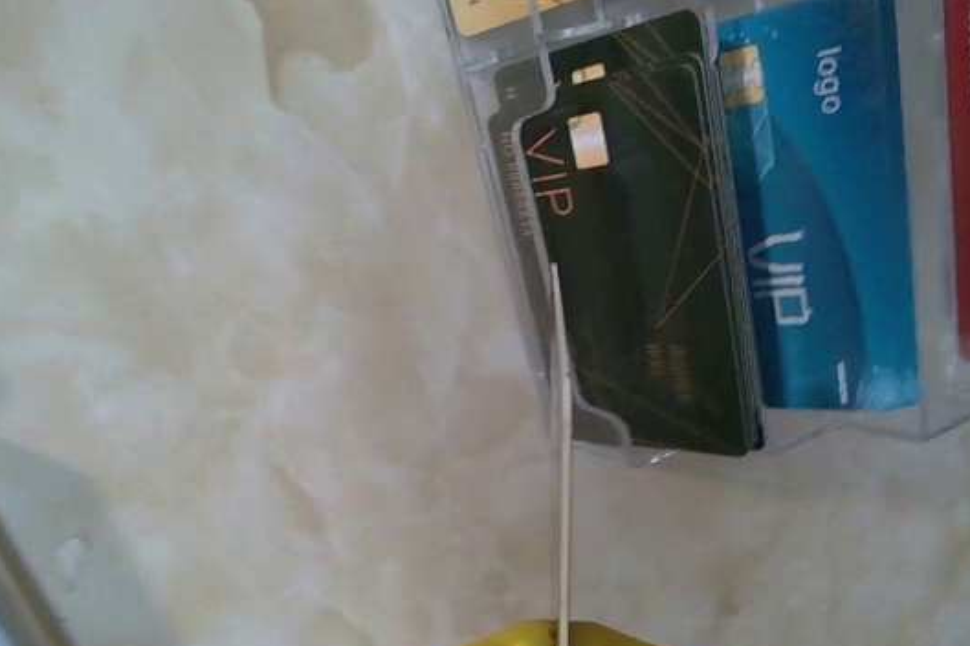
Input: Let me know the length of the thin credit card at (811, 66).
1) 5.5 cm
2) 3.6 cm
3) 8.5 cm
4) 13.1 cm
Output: 3)
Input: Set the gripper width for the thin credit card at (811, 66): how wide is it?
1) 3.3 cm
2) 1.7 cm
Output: 1)
